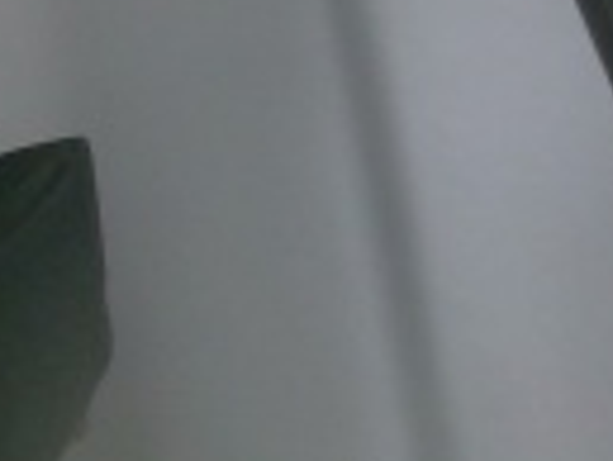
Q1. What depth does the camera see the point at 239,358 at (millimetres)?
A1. Around 205 millimetres.

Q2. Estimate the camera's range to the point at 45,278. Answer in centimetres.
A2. Around 8.7 centimetres.

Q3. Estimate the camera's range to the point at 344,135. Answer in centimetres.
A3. Around 20.9 centimetres.

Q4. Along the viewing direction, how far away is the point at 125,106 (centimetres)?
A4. Around 21.9 centimetres.

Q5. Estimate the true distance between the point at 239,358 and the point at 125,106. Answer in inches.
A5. Around 2.3 inches.

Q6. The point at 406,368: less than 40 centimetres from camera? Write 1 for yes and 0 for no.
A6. 1

